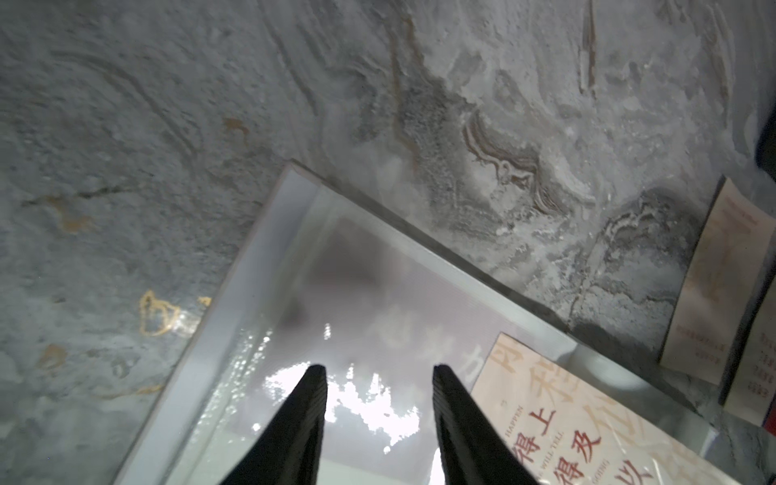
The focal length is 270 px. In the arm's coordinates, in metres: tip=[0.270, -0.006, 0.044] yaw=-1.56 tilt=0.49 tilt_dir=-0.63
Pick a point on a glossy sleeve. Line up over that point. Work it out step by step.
Glossy sleeve: at (356, 293)
Going straight down, the gripper lands at: (363, 343)
Error right in the image ≈ -0.003 m
Error up in the image ≈ 0.022 m
Image right, in the arm's axes = (cos(yaw), sin(yaw)) = (cos(-1.56), sin(-1.56)) = (0.011, -1.000)
Image up, in the arm's axes = (-sin(yaw), cos(yaw)) = (1.000, 0.011)
Move = error right × image right + error up × image up = -0.003 × (0.011, -1.000) + 0.022 × (1.000, 0.011) = (0.022, 0.003) m
Goal = tip + move = (0.270, -0.006) + (0.022, 0.003) = (0.292, -0.003) m
Length of the move = √(0.022² + 0.003²) = 0.022 m
Lined up already (within 0.02 m)? 0.022 ≥ 0.02, so no
